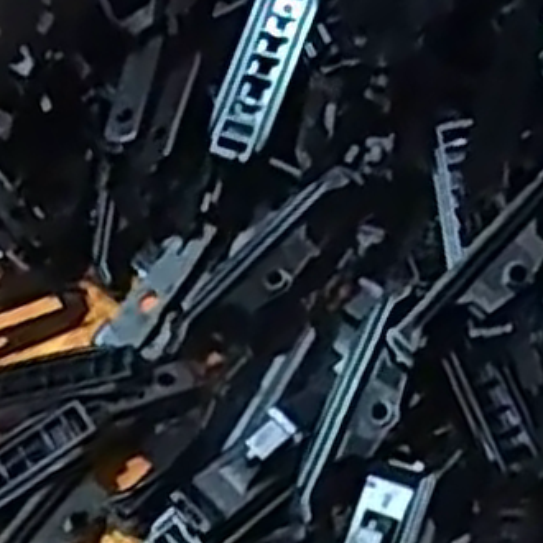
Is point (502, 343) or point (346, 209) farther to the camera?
point (346, 209)

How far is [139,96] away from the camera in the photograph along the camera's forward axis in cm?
39.3

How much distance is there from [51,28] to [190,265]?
0.326 ft

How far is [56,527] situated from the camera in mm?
358

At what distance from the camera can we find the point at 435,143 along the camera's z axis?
0.392 metres

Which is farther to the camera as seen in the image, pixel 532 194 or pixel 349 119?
pixel 349 119

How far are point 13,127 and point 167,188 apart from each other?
0.226 ft

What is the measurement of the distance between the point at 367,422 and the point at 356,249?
0.066m

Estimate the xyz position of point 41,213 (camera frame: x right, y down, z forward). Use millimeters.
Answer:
(-80, -20, 418)

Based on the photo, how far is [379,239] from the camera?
15.45 inches

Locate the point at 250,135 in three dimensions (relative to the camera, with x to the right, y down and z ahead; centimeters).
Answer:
(-0.7, -4.4, 39.0)

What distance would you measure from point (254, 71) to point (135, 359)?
0.334ft

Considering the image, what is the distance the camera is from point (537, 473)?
0.347 m

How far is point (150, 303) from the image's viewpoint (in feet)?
1.316

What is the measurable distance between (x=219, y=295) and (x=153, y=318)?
25 millimetres

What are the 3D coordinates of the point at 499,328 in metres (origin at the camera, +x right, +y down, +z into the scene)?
(0.066, 0.017, 0.354)

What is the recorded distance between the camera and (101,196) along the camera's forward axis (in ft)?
1.381

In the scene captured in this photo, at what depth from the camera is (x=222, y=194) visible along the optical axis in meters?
0.394

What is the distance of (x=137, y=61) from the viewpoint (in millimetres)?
398

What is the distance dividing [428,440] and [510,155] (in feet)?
0.298
